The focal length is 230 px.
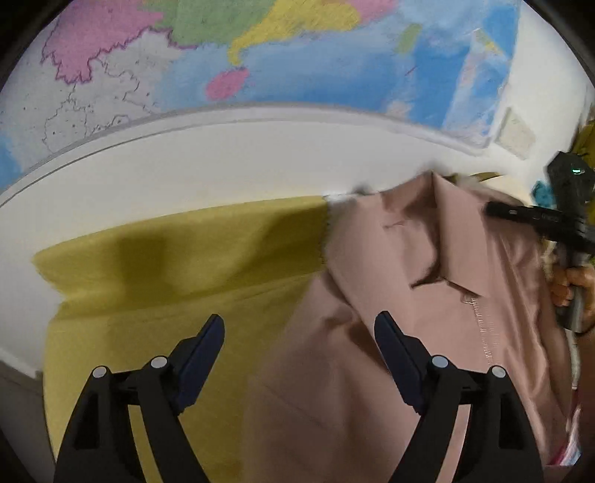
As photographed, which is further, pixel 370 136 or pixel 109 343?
pixel 370 136

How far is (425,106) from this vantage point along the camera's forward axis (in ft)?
0.669

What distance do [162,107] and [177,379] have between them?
19.7 cm

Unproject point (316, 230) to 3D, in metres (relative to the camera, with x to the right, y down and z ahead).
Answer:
(0.021, -0.033, 0.285)

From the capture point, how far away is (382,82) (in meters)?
0.173

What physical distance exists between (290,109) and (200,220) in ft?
0.470

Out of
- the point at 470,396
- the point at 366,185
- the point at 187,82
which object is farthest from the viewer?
the point at 366,185

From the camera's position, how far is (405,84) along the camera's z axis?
0.581ft

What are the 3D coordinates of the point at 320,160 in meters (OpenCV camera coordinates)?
(0.023, -0.105, 0.234)

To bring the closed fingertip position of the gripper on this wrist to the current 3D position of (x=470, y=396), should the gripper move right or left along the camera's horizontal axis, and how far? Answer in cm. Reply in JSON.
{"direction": "right", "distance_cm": 6.4}

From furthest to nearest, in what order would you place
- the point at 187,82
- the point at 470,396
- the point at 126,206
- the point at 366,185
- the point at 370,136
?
the point at 366,185 > the point at 370,136 > the point at 126,206 > the point at 187,82 > the point at 470,396

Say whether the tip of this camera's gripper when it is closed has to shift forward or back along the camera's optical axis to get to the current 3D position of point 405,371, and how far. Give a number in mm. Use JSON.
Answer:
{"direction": "back", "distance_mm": 54}

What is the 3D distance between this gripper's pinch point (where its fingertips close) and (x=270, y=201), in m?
0.156

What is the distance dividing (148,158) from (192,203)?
7.0cm

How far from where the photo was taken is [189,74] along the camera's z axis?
0.408 feet

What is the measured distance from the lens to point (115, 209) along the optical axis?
183 millimetres

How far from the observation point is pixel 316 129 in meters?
0.204

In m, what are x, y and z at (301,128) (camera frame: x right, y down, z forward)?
(0.002, -0.125, 0.199)

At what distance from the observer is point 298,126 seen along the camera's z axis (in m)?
0.196

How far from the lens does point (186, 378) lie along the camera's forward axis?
0.231 feet

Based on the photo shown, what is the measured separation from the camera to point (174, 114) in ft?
0.480

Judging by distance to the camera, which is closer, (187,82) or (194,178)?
(187,82)

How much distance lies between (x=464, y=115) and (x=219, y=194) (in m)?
0.352

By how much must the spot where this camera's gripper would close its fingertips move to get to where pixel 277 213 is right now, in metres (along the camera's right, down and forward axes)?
(-0.024, -0.083, 0.124)

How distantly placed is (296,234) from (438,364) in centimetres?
22.9

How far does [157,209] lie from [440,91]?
36.0 centimetres
